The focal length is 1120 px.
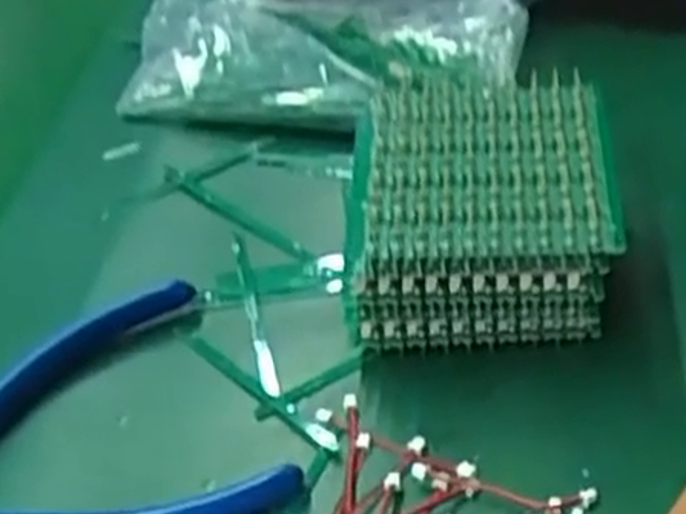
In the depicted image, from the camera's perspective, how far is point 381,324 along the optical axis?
0.372 meters

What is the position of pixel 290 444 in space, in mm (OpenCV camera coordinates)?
(-16, 60, 364)

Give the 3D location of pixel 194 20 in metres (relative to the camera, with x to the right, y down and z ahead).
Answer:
(-0.064, -0.105, 0.532)

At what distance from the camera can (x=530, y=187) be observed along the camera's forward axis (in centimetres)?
36.0

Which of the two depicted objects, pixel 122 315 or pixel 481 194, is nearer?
pixel 481 194

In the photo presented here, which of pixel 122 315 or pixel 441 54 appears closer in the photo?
pixel 122 315

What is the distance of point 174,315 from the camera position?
416mm

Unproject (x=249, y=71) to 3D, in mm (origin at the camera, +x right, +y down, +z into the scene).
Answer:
(-39, -79, 507)

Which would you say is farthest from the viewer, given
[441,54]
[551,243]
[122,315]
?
[441,54]

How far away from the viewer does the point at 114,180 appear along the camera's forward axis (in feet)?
1.607

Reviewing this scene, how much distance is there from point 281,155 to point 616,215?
18.9 centimetres

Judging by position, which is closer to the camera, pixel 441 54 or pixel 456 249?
pixel 456 249

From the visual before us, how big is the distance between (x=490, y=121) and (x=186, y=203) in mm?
146

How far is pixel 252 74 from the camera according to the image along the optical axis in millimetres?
508

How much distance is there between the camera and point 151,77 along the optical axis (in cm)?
53.2

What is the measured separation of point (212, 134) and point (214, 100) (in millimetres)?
15

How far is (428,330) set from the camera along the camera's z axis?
37.1cm

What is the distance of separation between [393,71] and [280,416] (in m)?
0.176

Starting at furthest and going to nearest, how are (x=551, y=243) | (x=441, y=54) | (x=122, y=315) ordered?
1. (x=441, y=54)
2. (x=122, y=315)
3. (x=551, y=243)

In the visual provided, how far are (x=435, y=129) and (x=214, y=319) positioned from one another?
0.104 m

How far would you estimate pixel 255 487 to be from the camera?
1.099 feet

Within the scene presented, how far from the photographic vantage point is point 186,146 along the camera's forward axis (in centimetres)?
51.5

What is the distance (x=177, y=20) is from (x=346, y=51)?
0.321ft
